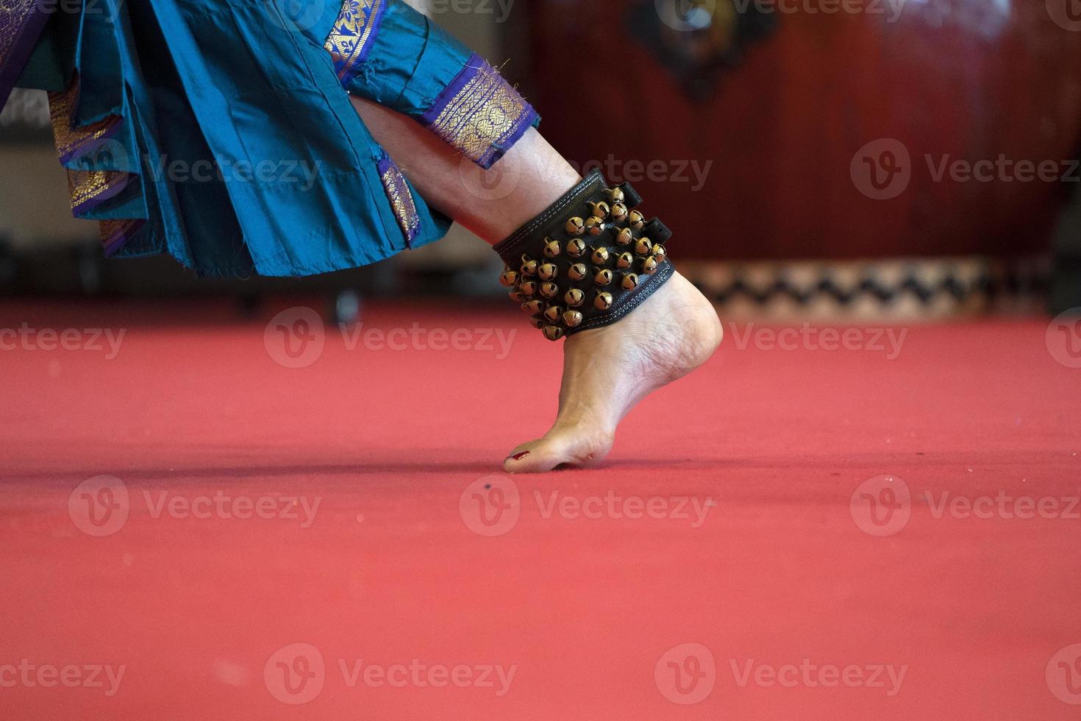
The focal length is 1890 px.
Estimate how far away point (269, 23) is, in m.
1.337
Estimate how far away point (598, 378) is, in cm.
143.1
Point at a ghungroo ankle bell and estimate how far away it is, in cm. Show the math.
Position in the image: (582, 266)
Opposite edges: (512, 299), (659, 221)
Size in the image = √((659 - 512)² + (299 - 221)²) = 166 px
Actual size ≈ 12.5 cm
Distance = focal length × actual size / size in the image = 1890 × 12.5 / 166 = 142.3 cm
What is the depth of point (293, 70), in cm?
134.5
